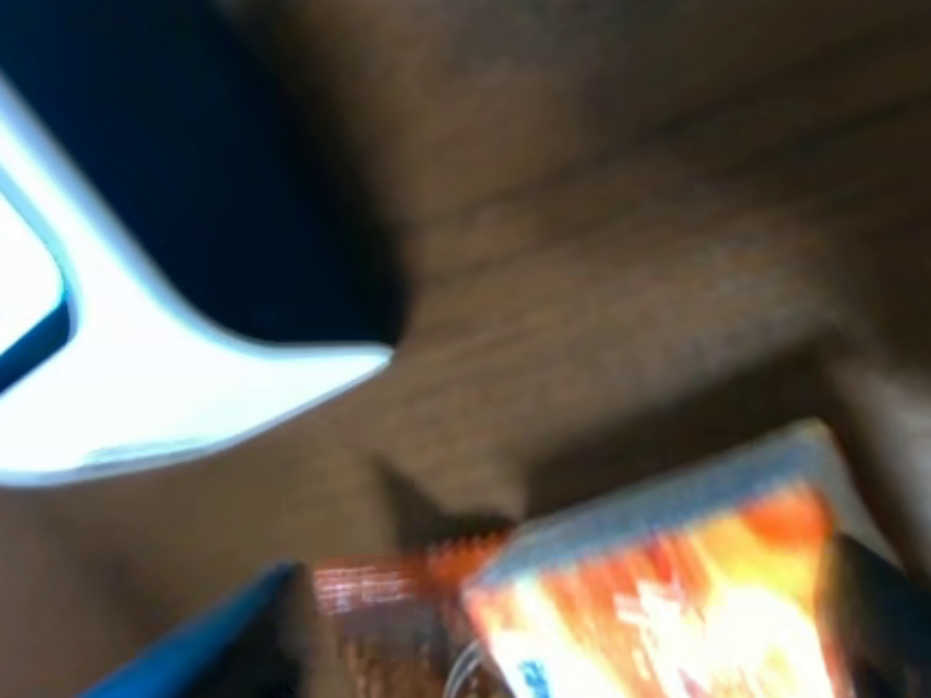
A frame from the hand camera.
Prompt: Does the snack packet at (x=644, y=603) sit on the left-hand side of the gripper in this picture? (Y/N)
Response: N.

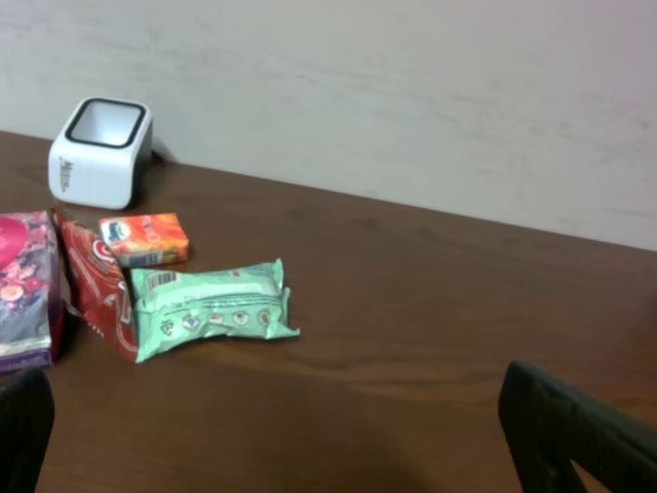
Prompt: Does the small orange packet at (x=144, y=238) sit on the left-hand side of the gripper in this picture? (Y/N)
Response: Y.

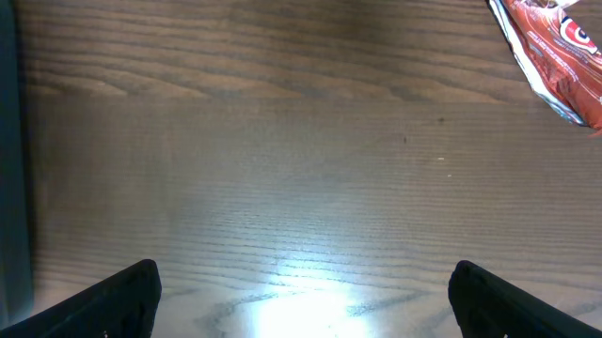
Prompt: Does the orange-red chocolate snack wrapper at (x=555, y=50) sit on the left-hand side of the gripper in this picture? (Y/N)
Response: N.

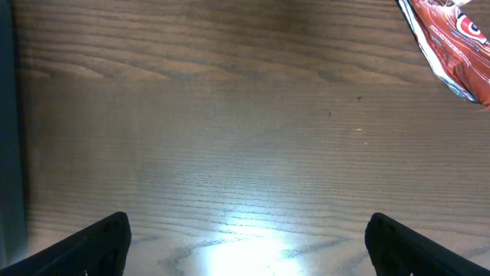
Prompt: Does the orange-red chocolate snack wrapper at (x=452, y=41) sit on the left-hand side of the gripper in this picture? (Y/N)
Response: N.

